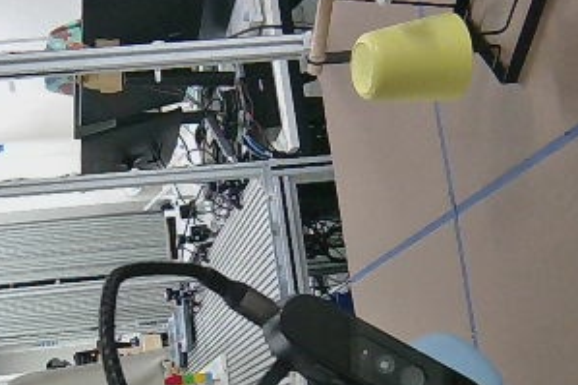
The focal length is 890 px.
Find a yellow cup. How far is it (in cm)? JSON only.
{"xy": [418, 59], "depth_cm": 75.6}
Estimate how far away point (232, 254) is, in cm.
248.1
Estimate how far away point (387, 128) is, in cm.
116.4
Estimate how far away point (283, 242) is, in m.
2.025
